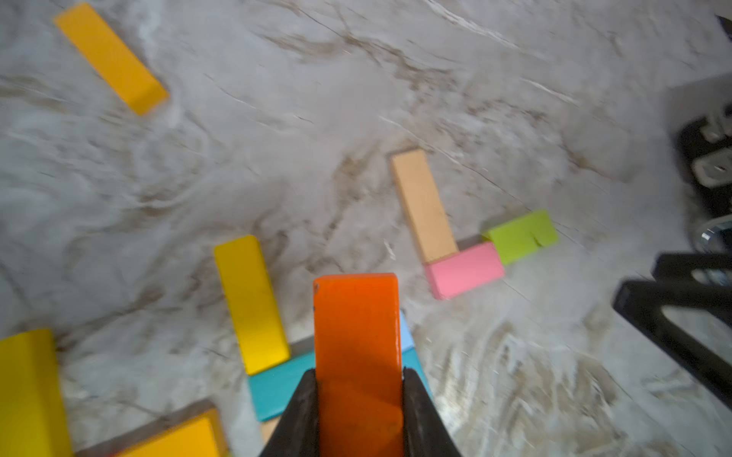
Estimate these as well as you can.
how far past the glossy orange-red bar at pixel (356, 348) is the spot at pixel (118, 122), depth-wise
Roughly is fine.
The gap is 130 mm.
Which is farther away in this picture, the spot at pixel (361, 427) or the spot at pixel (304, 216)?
The spot at pixel (304, 216) is the farther one.
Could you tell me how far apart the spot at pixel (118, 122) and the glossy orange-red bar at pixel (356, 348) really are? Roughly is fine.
Estimated: 267 mm.
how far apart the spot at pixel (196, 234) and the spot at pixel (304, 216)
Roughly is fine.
They're about 85 mm apart.
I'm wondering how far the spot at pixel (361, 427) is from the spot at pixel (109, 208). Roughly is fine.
Just about 243 mm.
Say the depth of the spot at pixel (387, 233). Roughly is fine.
223 mm.
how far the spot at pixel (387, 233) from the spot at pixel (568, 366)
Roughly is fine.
Straight line: 190 mm.
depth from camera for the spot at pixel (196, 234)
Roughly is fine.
Looks like 204 mm.
